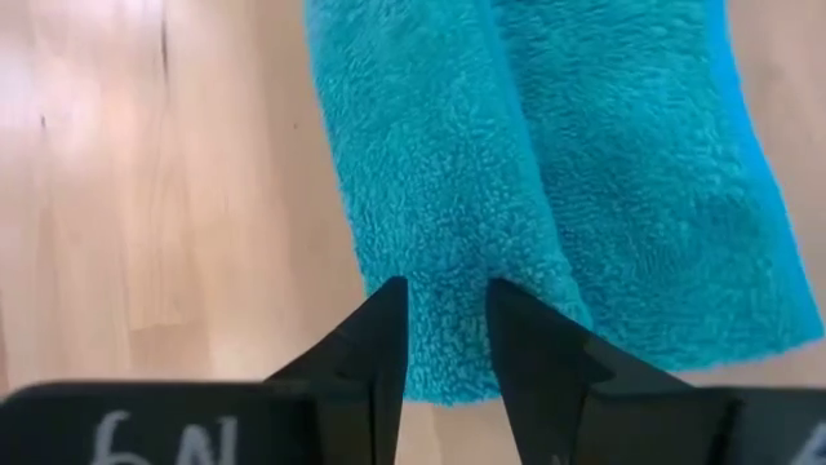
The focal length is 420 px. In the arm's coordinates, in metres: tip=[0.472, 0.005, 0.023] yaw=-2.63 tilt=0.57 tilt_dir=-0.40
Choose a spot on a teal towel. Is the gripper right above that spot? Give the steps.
Teal towel: at (551, 167)
Spot straight below the gripper: (460, 302)
Offset right in the picture: about 0.025 m
Offset up in the picture: about 0.038 m
Picture right, in the arm's axes = (cos(yaw), sin(yaw)) = (cos(-2.63), sin(-2.63)) = (-0.872, -0.490)
Picture up, in the arm's axes = (-sin(yaw), cos(yaw)) = (0.490, -0.872)
Move = offset right * picture right + offset up * picture up = 0.025 * (-0.872, -0.490) + 0.038 * (0.490, -0.872) = (-0.003, -0.045) m
Goal = tip + move = (0.472, 0.005) + (-0.003, -0.045) = (0.469, -0.040) m
Distance to move = sqrt((-0.003)^2 + (-0.045)^2) = 0.045 m
Lined up (within 0.02 m)? 0.045 >= 0.02, so no
